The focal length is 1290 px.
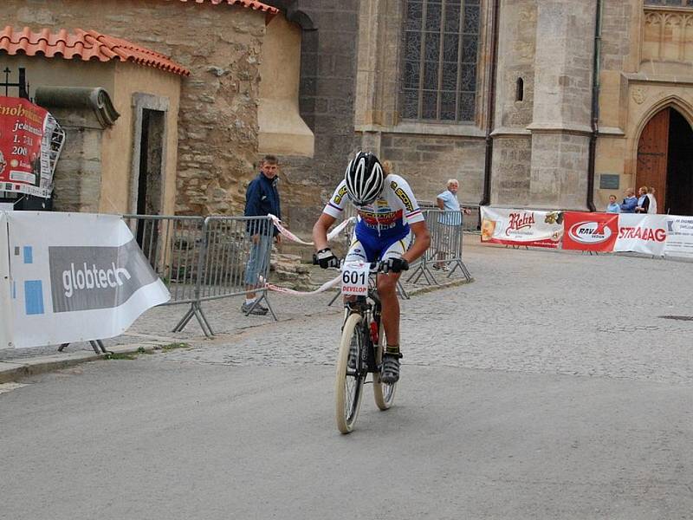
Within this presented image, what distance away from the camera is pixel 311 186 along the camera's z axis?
77.9ft

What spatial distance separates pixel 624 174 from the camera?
37.6 m

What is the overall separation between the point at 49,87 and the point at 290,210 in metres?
8.37

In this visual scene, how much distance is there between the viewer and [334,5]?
77.1 ft

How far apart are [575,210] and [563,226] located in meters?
4.64

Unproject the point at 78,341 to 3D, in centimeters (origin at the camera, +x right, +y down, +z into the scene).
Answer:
(-216, 65, 1035)

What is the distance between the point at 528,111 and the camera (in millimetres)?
37500

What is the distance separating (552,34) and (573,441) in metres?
30.3

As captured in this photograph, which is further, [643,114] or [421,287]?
[643,114]

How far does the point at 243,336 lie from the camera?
499 inches

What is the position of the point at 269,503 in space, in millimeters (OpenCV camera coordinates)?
(-344, 1095, 5785)

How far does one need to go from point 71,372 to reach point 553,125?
92.6 ft

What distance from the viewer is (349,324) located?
25.0 feet

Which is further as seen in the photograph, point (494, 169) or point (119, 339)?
point (494, 169)

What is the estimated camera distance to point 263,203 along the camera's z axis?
1533 cm

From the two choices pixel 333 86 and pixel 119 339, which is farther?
pixel 333 86

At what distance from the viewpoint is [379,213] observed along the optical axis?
8219 mm

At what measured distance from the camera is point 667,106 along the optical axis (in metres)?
38.5

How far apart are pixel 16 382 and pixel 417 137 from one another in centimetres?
3139

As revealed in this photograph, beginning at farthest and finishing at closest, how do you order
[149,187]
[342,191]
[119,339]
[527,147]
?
[527,147] → [149,187] → [119,339] → [342,191]

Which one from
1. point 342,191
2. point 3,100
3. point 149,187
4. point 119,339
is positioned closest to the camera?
point 342,191

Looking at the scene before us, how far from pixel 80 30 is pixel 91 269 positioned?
7.48m

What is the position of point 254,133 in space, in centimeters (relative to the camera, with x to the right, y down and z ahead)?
(-141, -194, 1970)
